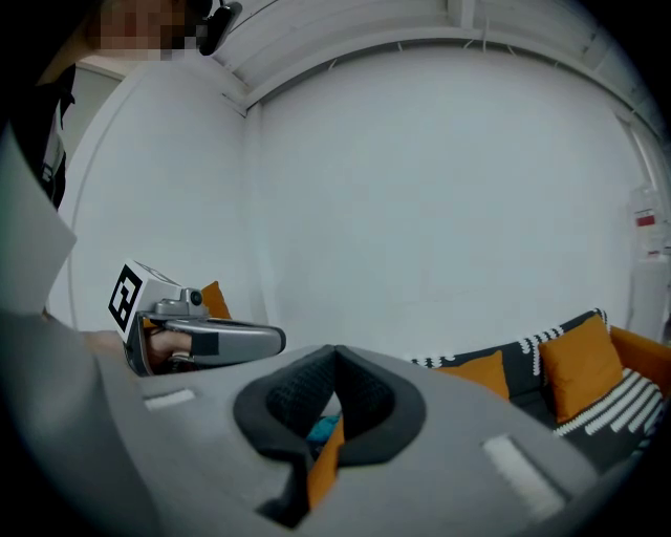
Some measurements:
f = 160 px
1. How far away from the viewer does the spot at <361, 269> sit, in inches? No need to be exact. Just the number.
30
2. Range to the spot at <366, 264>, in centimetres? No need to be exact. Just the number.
75
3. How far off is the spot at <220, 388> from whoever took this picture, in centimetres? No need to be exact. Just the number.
4
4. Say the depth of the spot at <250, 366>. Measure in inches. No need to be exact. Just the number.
3
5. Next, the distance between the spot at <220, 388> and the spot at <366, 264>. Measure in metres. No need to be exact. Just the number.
0.73
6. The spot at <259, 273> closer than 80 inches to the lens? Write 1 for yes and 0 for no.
1
